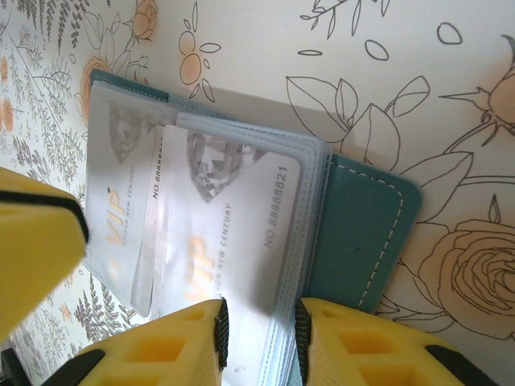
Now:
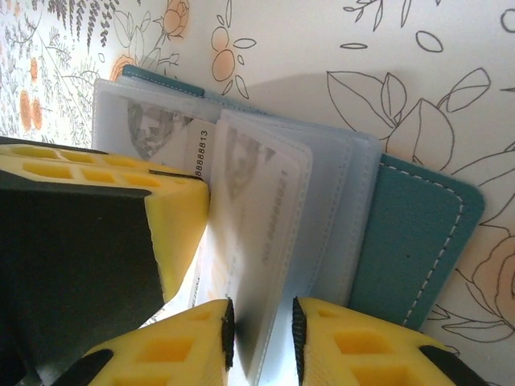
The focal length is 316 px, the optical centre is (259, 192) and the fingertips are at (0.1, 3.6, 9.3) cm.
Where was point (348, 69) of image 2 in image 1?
[306, 75]
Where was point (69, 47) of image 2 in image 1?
[40, 47]
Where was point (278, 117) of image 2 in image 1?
[241, 121]
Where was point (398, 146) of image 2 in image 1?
[351, 148]
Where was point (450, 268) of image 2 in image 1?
[394, 260]
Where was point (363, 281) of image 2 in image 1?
[318, 274]
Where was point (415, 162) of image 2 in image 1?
[367, 164]
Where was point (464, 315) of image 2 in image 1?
[411, 308]
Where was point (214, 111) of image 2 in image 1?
[175, 115]
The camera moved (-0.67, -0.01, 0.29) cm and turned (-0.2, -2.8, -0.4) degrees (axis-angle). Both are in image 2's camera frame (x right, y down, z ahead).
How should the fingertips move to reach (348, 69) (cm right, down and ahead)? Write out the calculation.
Match in image 1: (306, 75)
Lens distortion: small
With the camera's turn undone = (306, 75) rotated by (0.2, 2.8, 0.4) degrees = (323, 73)
Shift in x = 323 - 348 = -25 px
Pixels from centre = 323 - 259 = 64 px
Depth = (focal length × move right - pixels from centre × move ahead) / shift = (316 × (-0.67) - 64 × 0.29) / (-25) = (-211.72 - 18.56) / (-25) = -230.28 / (-25) = 9.2 cm
Right of the camera = (x - centre x) × depth / focal length = (348 - 259) × 9.2 / 316 = 2.6 cm
Down from the camera = (y - centre y) × depth / focal length = (69 - 192) × 9.2 / 316 = -3.6 cm
From the fingertips = (right, down, depth) - fingertips = (2.6, -3.6, 9.2) - (0.1, 3.6, 9.3) = (2.5, -7.2, -0.1) cm
Is that point where the fingertips would close? no
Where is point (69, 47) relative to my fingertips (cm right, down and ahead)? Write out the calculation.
Match in image 1: (40, 47)
Lens distortion: small
With the camera's turn undone = (40, 47) rotated by (0.2, 2.8, 0.4) degrees = (63, 49)
Shift in x = 63 - 69 = -6 px, too small to triangulate
Estimated depth ≈ 21.8 cm
Right of the camera ≈ -13.4 cm
Down from the camera ≈ -10.2 cm
From the fingertips = (right, down, depth) - fingertips = (-13.4, -10.2, 21.8) - (0.1, 3.6, 9.3) = (-13.5, -13.8, 12.5) cm
Is that point where the fingertips would close? no
